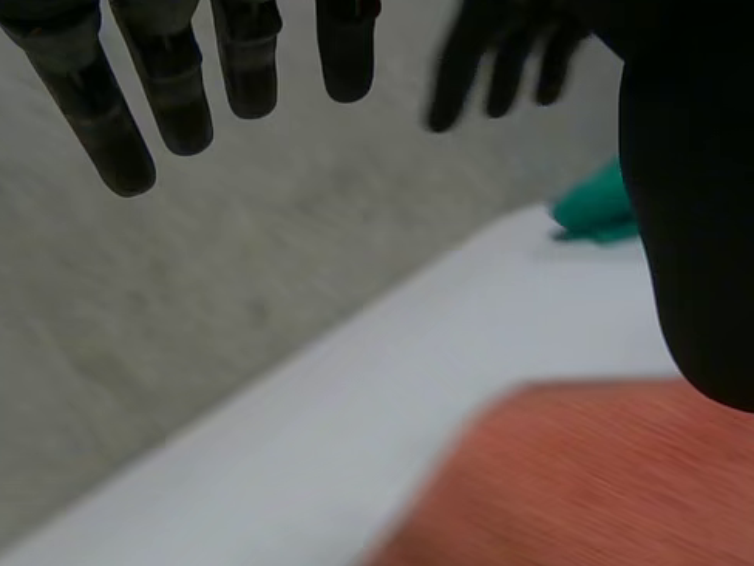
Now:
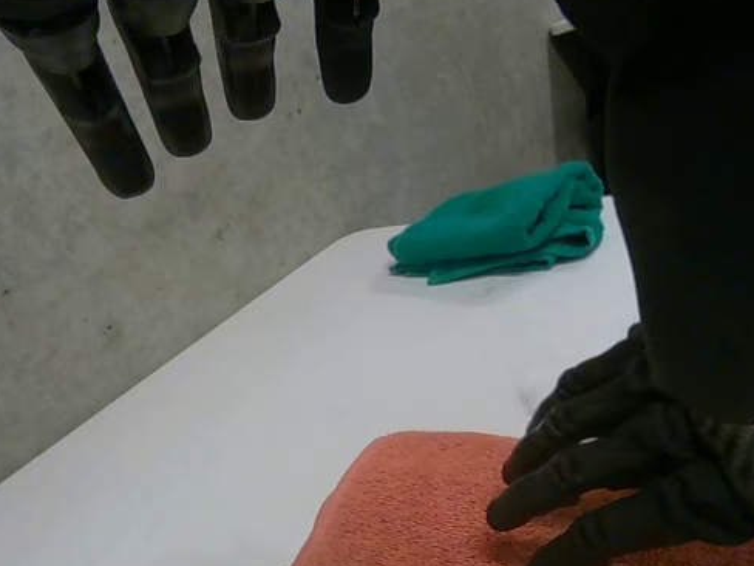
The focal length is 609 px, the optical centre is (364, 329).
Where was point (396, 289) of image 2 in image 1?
[557, 256]
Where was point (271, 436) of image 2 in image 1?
[406, 406]
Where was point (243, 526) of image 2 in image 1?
[365, 495]
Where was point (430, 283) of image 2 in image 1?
[595, 244]
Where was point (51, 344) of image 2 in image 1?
[201, 320]
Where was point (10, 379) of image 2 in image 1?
[162, 353]
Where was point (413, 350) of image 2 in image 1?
[577, 312]
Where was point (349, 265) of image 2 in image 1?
[508, 241]
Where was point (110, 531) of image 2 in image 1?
[234, 497]
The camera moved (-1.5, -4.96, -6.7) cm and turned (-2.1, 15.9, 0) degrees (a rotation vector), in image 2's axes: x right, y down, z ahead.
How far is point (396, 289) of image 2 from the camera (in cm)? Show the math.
Same point in image 1: (557, 256)
Lens distortion: small
Without the rotation = (557, 256) rotated by (2.1, -15.9, 0) degrees = (382, 237)
Shift in y = 237 - 289 = -52 px
Pixels from centre = 237 - 329 = -92 px
Depth = (focal length · move down - pixels from centre · move ahead) / shift = (609 · (-4.96) - (-92) · (-6.7)) / (-52) = (-3020.64 - 616.4) / (-52) = -3637.04 / (-52) = 69.9 cm
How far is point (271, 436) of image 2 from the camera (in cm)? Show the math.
Same point in image 1: (406, 406)
Lens distortion: small
Without the rotation = (406, 406) rotated by (2.1, -15.9, 0) degrees = (235, 385)
Shift in y = 385 - 436 = -51 px
Pixels from centre = 385 - 329 = 56 px
Depth = (focal length · move down - pixels from centre · move ahead) / shift = (609 · (-4.96) - 56 · (-6.7)) / (-51) = (-3020.64 - (-375.2)) / (-51) = -2645.44 / (-51) = 51.9 cm
